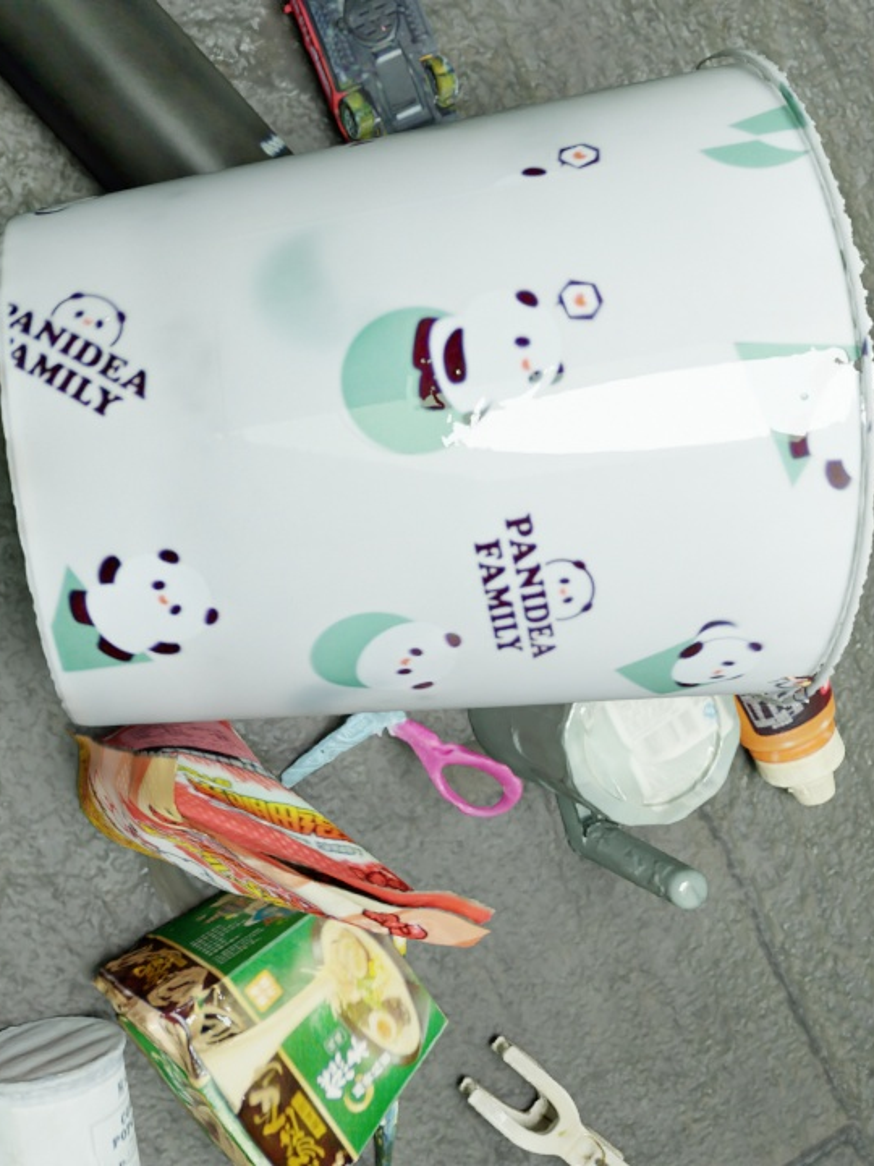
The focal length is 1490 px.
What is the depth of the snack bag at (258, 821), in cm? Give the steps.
Edge pixels: (75, 735), (493, 916)
Physical span ~ 17.4 cm
Apparent span = sqrt((493 - 75)**2 + (916 - 735)**2) = 456 px
Depth = focal length * physical span / apparent span = 1490 * 17.4 / 456 = 56.9 cm
